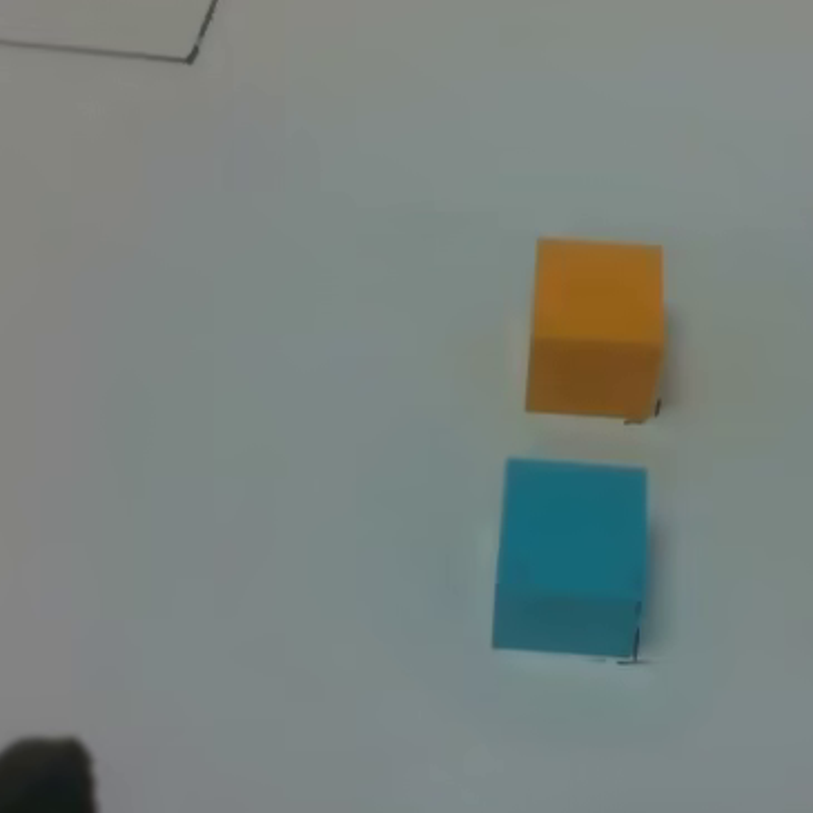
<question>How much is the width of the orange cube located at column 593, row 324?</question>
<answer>4.0 cm</answer>
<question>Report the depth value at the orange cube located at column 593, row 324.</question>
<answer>41.1 cm</answer>
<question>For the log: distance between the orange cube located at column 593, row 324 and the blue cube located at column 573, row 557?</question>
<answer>8.1 cm</answer>
